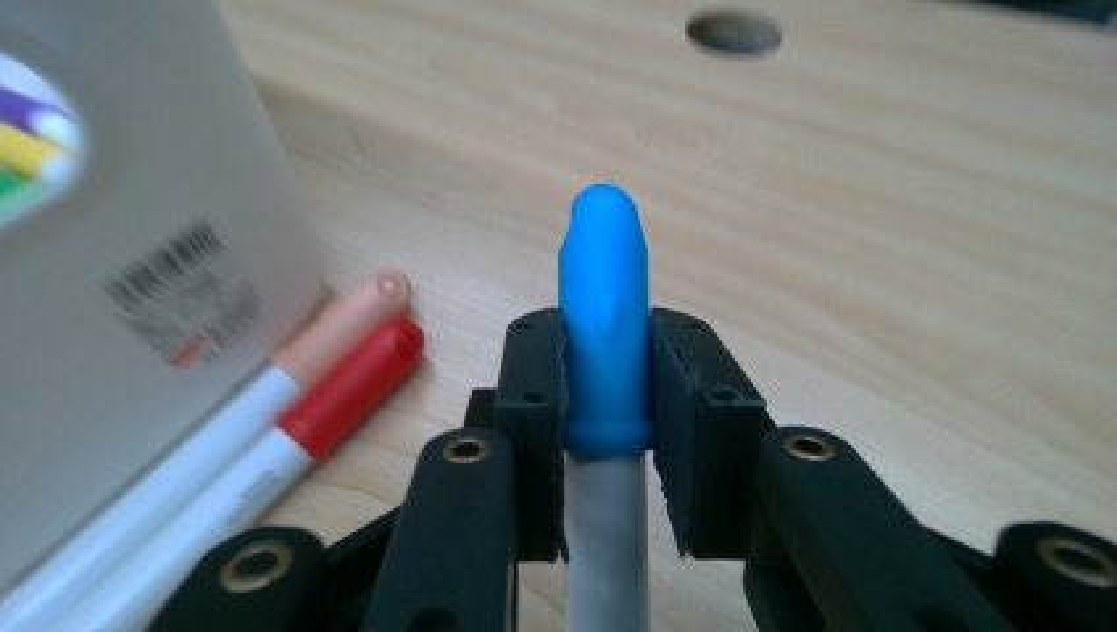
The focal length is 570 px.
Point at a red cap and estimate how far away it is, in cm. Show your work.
Location: (327, 414)
Endpoints: (298, 442), (414, 327)
Span in the image = √((414 − 298)² + (442 − 327)²) = 163 px
Real span ≈ 4.4 cm
Depth = focal length × real span / span in the image = 570 × 4.4 / 163 = 15.4 cm
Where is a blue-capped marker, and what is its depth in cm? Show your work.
Location: (601, 256)
Endpoints: (565, 321), (647, 319)
Span in the image = √((647 − 565)² + (321 − 319)²) = 82 px
Real span ≈ 1.4 cm
Depth = focal length × real span / span in the image = 570 × 1.4 / 82 = 9.7 cm
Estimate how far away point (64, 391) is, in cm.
11.7
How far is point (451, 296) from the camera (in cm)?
19.4
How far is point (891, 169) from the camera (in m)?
0.229
